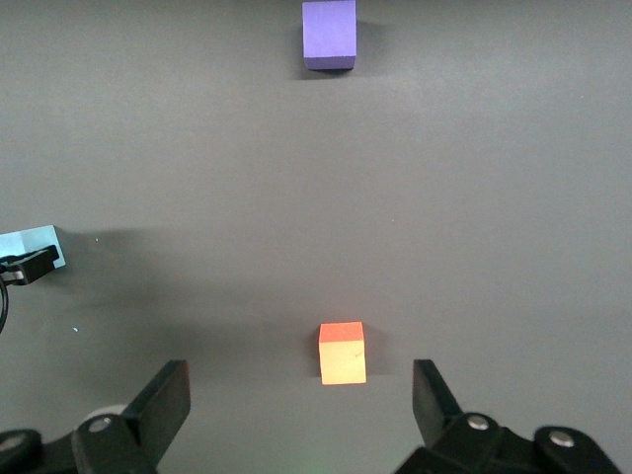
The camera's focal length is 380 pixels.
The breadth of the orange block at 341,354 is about 61 millimetres.
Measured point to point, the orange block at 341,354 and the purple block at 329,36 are 398 millimetres apart.
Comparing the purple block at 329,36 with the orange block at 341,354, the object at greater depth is the orange block.
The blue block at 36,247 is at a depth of 521 millimetres.
